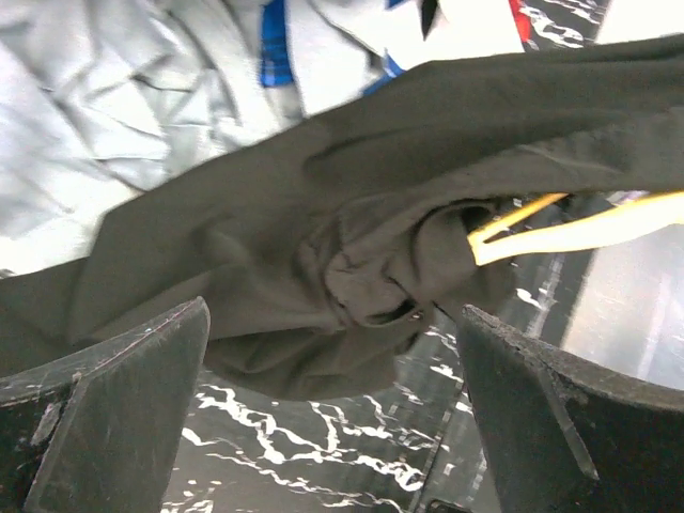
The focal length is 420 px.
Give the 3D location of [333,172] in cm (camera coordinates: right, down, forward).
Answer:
(0.0, -8.0, 38.8)

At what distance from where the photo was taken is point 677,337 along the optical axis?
635 millimetres

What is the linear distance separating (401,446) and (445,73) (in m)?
0.41

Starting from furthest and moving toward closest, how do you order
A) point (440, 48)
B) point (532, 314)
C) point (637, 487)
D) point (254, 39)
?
point (532, 314), point (440, 48), point (254, 39), point (637, 487)

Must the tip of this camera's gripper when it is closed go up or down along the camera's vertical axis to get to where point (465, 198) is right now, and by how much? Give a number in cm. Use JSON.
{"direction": "up", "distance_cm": 5.0}

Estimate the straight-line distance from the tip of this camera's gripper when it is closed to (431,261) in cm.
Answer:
10.1

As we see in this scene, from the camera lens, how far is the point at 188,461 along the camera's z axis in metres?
0.42

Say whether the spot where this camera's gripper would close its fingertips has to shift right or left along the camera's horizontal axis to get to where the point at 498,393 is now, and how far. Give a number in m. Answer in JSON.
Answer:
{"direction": "right", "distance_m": 0.045}

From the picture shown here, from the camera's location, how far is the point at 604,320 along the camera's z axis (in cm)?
59.0

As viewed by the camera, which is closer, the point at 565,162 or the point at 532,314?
the point at 565,162

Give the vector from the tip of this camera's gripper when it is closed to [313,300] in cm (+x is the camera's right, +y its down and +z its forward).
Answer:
(-1.1, 0.7, 11.2)

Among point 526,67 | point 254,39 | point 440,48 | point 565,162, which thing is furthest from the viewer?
point 440,48

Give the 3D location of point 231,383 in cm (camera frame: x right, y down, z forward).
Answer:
(-10.7, 12.9, 43.5)

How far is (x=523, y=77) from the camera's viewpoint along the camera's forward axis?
31.4cm

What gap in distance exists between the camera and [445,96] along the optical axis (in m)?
0.35

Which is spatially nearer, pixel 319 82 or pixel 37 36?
pixel 37 36

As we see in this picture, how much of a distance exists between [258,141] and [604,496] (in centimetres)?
37.9

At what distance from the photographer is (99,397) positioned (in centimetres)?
8.3

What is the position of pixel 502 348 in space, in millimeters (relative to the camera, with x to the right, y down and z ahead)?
(43, 23, 107)

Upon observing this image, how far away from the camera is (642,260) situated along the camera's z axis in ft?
2.02

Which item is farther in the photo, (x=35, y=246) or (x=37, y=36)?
(x=35, y=246)

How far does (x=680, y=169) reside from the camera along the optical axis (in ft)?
0.61

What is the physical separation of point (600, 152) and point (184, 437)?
426 mm

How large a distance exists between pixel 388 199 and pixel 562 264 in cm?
43.5

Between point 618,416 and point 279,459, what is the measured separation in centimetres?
44.4

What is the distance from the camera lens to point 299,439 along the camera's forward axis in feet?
1.50

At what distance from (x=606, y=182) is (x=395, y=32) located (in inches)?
13.47
